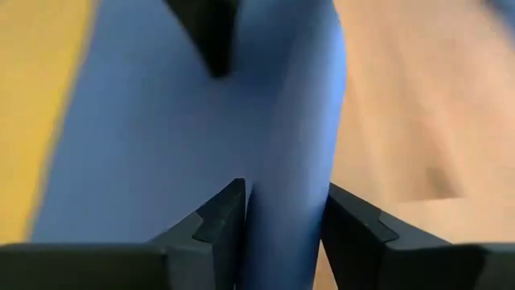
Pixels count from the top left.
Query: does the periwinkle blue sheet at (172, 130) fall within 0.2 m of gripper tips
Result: Yes.
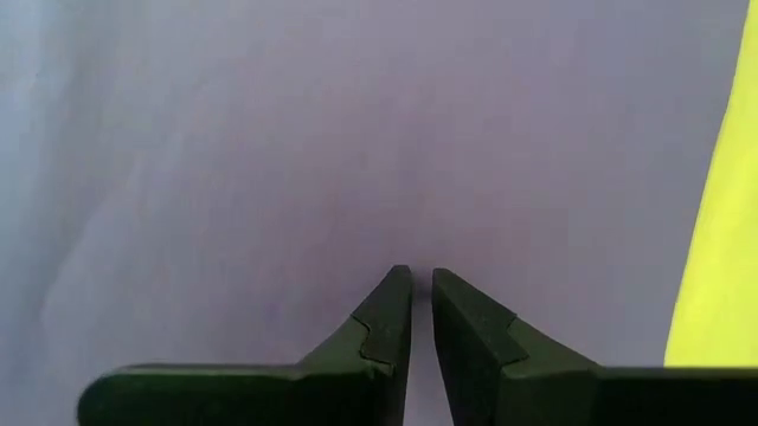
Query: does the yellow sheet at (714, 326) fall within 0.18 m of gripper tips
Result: Yes.
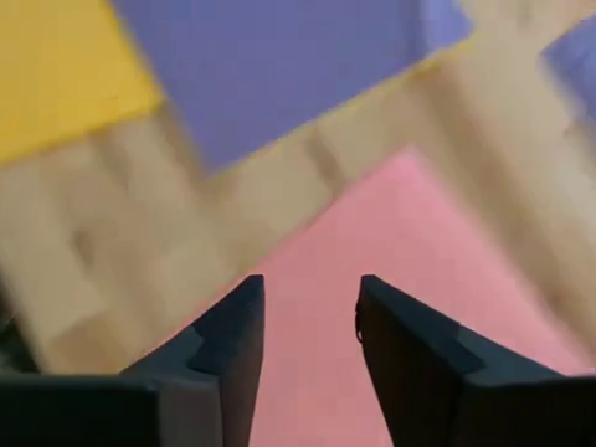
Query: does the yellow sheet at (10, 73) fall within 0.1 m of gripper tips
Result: No.
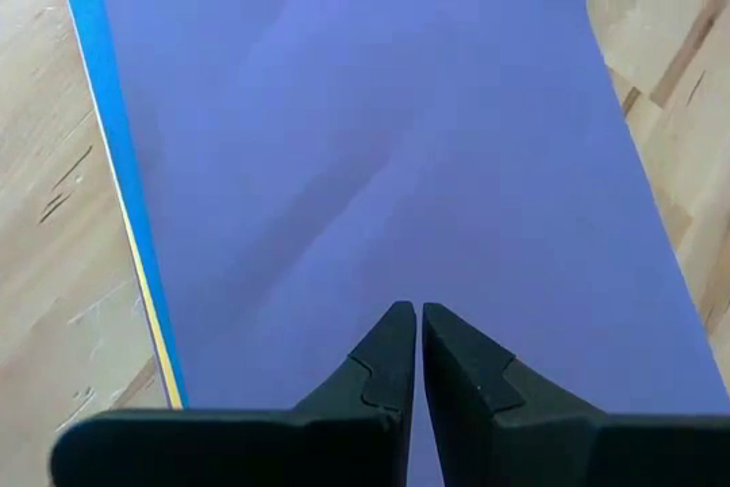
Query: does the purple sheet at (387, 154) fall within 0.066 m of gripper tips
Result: No.
